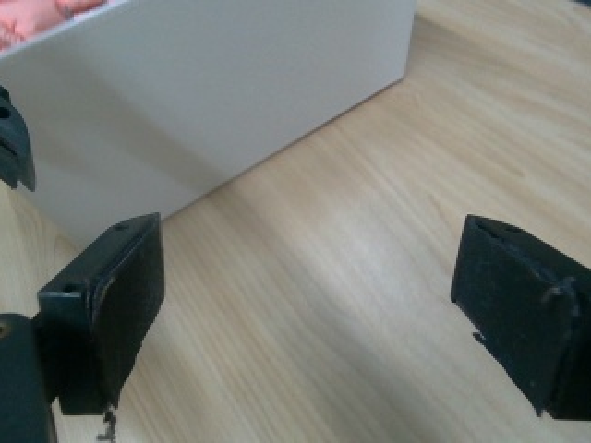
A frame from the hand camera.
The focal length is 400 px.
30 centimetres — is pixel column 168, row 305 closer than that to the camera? yes
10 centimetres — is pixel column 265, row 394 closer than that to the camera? no
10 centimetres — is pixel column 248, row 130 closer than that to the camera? no
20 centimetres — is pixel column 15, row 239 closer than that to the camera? no
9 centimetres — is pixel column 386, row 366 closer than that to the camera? no
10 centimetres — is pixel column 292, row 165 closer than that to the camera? no
